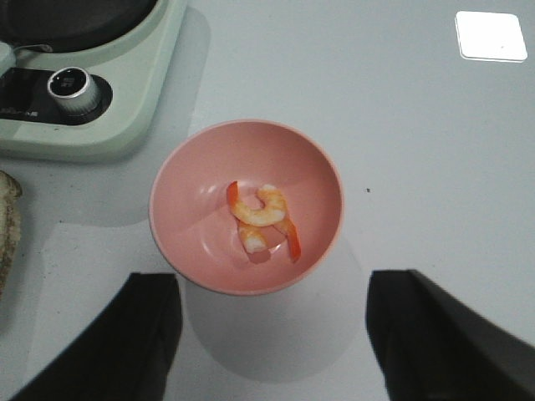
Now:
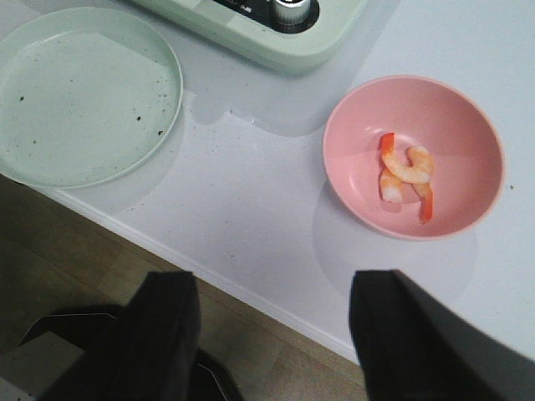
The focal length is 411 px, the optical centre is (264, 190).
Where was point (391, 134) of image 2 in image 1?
[234, 183]
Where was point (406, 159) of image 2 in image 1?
[259, 202]
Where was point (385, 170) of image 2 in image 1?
[240, 222]
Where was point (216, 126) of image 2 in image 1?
[48, 244]
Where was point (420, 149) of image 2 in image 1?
[265, 187]
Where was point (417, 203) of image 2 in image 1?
[284, 242]
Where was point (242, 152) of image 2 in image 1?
[85, 261]
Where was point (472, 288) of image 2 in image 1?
hidden
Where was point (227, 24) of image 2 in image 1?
[14, 137]
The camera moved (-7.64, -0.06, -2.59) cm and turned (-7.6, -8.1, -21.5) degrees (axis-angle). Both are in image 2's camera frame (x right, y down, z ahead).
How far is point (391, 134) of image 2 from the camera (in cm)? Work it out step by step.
In image 1: (234, 183)
Lens distortion: small
With the camera's turn undone = (234, 183) rotated by (7.6, 8.1, 21.5) degrees = (306, 129)
Disparity in x = 306 - 391 = -85 px
Pixels from centre = 306 - 264 = 42 px
Depth = (focal length * move right - pixels from centre * move ahead) / disparity = (411 * (-7.64) - 42 * (-2.59)) / (-85) = (-3140.04 - (-108.78)) / (-85) = -3031.26 / (-85) = 35.7 cm
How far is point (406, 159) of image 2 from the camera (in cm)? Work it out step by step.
In image 1: (259, 202)
Lens distortion: small
With the camera's turn undone = (259, 202) rotated by (7.6, 8.1, 21.5) degrees = (322, 157)
Disparity in x = 322 - 406 = -84 px
Pixels from centre = 322 - 264 = 58 px
Depth = (focal length * move right - pixels from centre * move ahead) / disparity = (411 * (-7.64) - 58 * (-2.59)) / (-84) = (-3140.04 - (-150.22)) / (-84) = -2989.82 / (-84) = 35.6 cm
